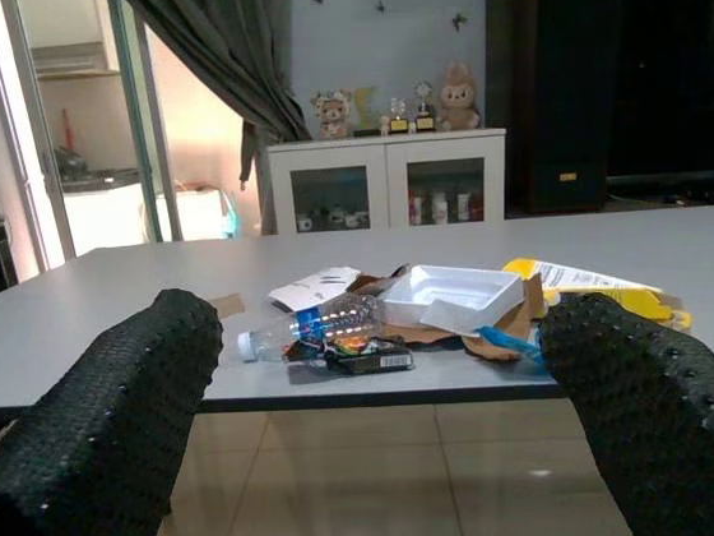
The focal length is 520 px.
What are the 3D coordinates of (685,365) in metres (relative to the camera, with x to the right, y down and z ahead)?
(0.045, 0.013, 0.072)

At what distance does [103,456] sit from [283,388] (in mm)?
399

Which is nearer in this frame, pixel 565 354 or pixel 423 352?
pixel 565 354

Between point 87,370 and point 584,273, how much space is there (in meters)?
0.599

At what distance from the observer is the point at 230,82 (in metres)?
1.696

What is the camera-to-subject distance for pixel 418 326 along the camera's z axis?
51.4cm

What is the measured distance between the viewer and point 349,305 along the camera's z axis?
531 mm

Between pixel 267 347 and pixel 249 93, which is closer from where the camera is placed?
pixel 267 347

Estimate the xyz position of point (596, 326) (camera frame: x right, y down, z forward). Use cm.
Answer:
(4.1, 1.0, 8.9)

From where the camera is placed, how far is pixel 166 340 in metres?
0.079

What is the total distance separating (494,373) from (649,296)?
16.4 centimetres

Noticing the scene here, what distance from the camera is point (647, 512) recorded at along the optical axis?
0.247ft

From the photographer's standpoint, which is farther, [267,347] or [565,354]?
[267,347]

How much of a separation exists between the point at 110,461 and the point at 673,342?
0.257ft

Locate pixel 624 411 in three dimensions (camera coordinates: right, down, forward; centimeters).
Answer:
(4.1, 2.2, 8.0)

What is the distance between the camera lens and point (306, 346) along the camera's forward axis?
1.589 feet

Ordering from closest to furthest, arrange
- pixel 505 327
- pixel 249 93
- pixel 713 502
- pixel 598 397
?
pixel 713 502, pixel 598 397, pixel 505 327, pixel 249 93

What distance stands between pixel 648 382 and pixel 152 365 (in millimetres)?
71

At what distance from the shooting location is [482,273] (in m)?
0.565

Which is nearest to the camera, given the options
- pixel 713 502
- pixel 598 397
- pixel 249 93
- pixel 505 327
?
pixel 713 502

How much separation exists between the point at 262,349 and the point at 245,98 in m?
1.397

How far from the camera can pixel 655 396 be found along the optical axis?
0.240 feet

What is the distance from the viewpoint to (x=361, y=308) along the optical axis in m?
0.527
